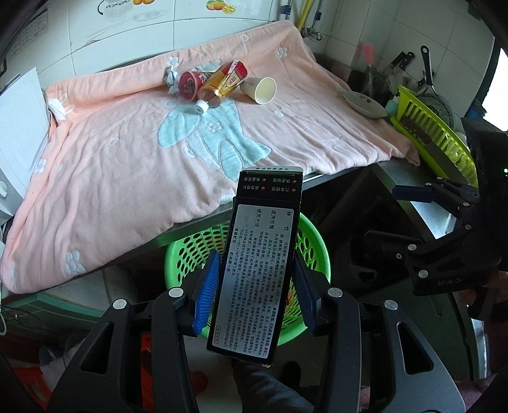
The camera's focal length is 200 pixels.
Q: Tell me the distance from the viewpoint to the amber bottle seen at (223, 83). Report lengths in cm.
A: 38 centimeters
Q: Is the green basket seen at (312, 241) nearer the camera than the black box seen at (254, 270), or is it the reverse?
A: the black box
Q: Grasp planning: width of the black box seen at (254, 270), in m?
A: 0.04 meters
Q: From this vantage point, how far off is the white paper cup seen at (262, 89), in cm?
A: 43 centimeters
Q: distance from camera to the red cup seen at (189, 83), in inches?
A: 16 inches
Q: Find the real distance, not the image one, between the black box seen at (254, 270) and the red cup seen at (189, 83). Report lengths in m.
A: 0.49 meters
